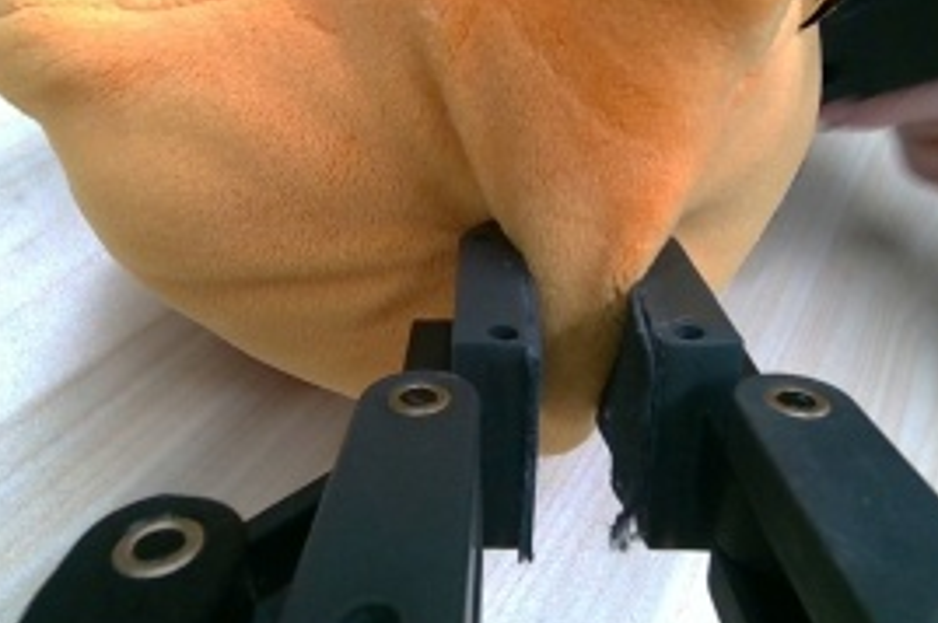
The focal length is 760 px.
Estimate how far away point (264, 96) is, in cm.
9.2
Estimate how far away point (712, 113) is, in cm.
8.6
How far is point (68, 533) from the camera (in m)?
0.129
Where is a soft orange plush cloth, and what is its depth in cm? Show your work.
Position in the image: (411, 29)
Endpoints: (50, 138), (806, 138)
Span in the image = 806 − 50 = 756 px
Real span ≈ 10.9 cm
Depth = focal length × real span / span in the image = 760 × 10.9 / 756 = 11.0 cm
